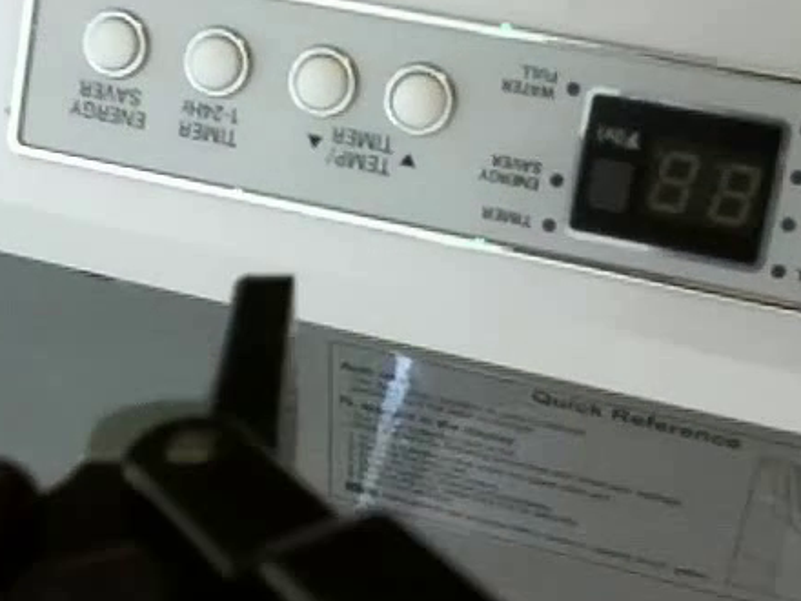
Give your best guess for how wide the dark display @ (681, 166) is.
I'd say 0.041 m.

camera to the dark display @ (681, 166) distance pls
About 0.285 m.

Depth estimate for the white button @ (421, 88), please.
I'd estimate 0.297 m.

